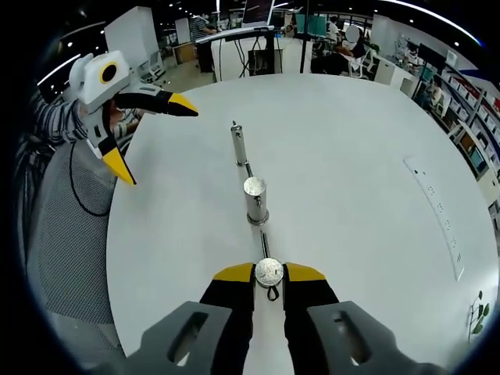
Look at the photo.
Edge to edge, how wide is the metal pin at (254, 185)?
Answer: To fit around the metal pin at (254, 185), the fingers should spread 1.8 cm.
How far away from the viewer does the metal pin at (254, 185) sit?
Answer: The distance from the camera to the metal pin at (254, 185) is 13.9 cm.
